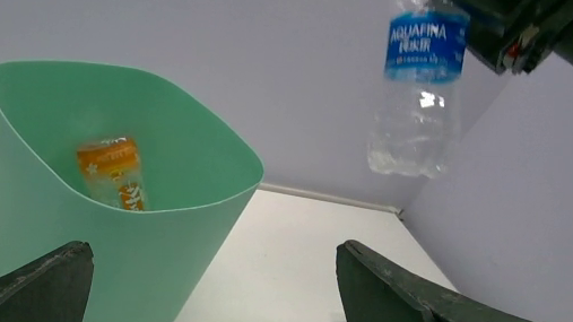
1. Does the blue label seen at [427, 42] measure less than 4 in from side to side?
Yep.
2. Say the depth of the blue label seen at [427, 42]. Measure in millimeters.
Approx. 312 mm.
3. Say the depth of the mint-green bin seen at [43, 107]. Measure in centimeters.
Approx. 41.2 cm.
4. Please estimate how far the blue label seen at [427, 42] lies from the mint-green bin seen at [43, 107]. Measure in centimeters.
Approx. 33.2 cm.
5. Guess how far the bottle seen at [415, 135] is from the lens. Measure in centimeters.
Approx. 31.8 cm.
